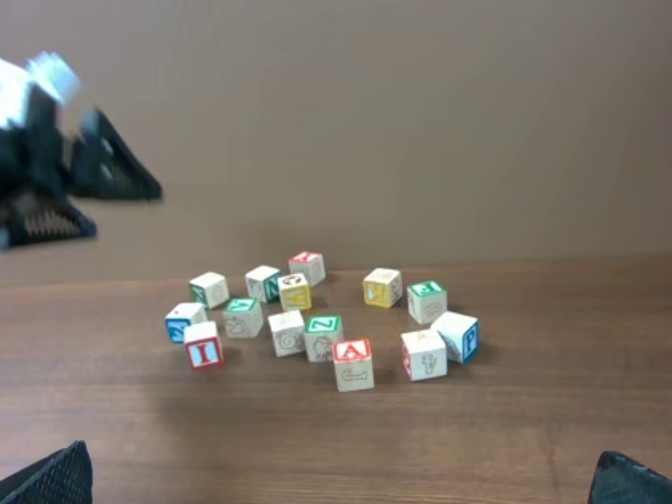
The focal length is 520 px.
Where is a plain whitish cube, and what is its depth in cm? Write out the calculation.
Position in the image: (426, 361)
Edge pixels: (421, 330), (428, 378)
Size in the image = √((428 - 421)² + (378 - 330)²) = 49 px
Real size ≈ 3.9 cm
Depth = focal length · real size / size in the image = 520 · 3.9 / 49 = 41.4 cm
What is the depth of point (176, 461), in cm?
37.1
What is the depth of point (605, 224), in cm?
58.0
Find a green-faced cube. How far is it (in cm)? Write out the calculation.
Position in the image: (323, 327)
Edge pixels: (323, 316), (323, 361)
Size in the image = 361 - 316 = 45 px
Real size ≈ 4.0 cm
Depth = focal length · real size / size in the image = 520 · 4.0 / 45 = 46.2 cm
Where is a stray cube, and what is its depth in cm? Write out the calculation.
Position in the image: (454, 326)
Edge pixels: (447, 311), (472, 356)
Size in the image = √((472 - 447)² + (356 - 311)²) = 51 px
Real size ≈ 4.4 cm
Depth = focal length · real size / size in the image = 520 · 4.4 / 51 = 44.9 cm
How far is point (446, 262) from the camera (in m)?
0.626
